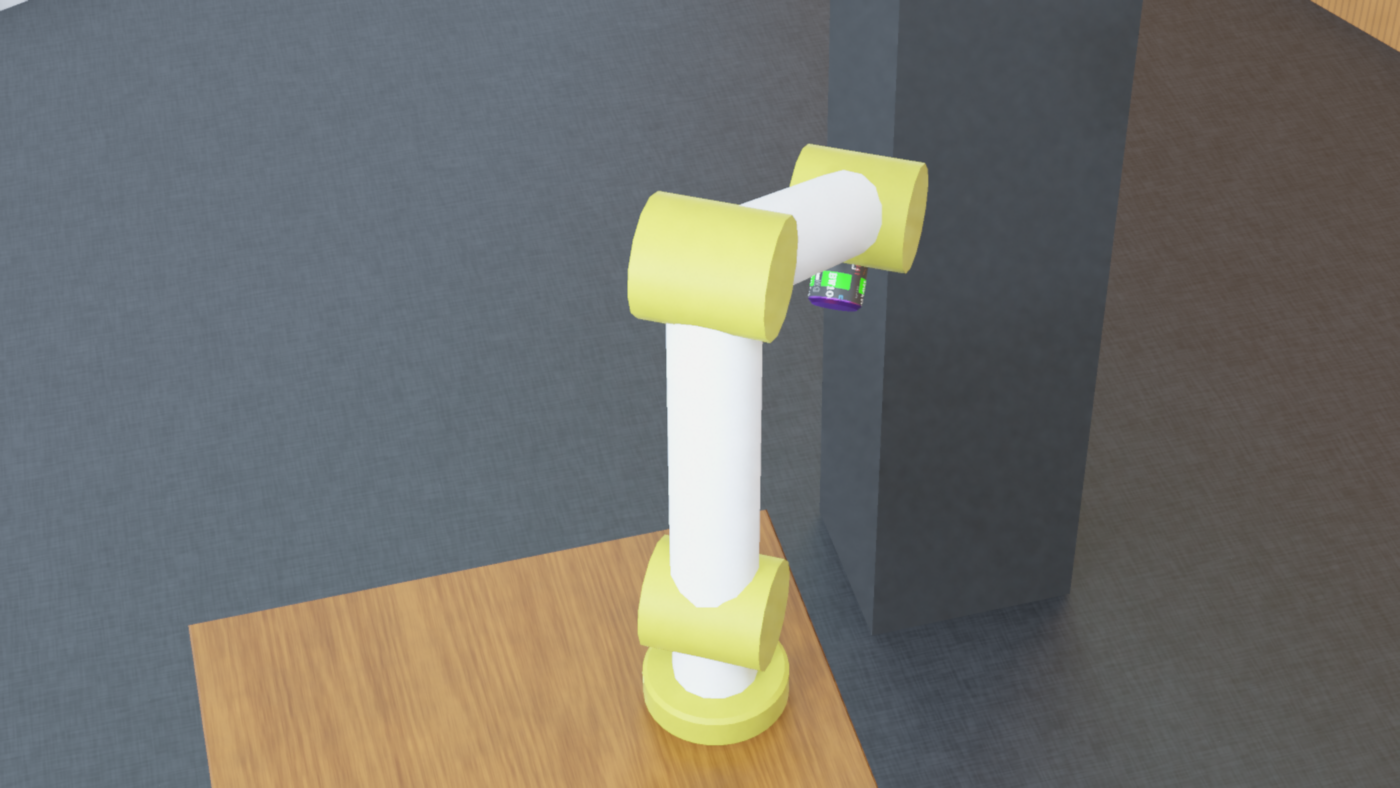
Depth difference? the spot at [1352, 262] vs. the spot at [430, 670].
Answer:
Approximately 1.86 m.
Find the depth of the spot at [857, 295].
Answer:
Approximately 2.36 m.
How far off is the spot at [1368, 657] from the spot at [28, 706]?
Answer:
Approximately 1.89 m.
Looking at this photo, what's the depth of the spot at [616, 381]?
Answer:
Approximately 3.89 m.
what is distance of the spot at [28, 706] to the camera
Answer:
Approximately 3.41 m.
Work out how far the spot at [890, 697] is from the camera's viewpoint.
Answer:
Approximately 3.39 m.
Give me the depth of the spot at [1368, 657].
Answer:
Approximately 3.43 m.
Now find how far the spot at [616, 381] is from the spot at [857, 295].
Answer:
Approximately 1.55 m.
